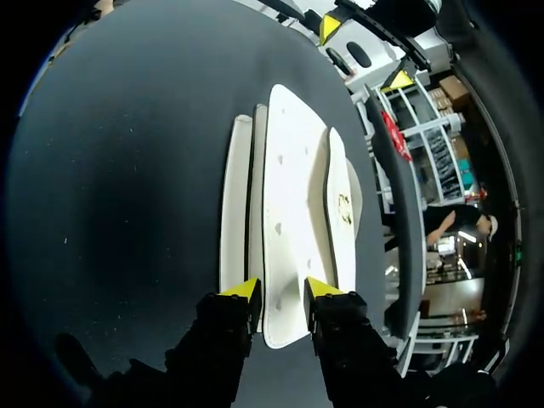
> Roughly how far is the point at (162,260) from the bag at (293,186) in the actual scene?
Approximately 4.3 inches
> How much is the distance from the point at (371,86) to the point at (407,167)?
Approximately 108.5 inches
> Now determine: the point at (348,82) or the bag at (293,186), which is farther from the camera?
The point at (348,82)
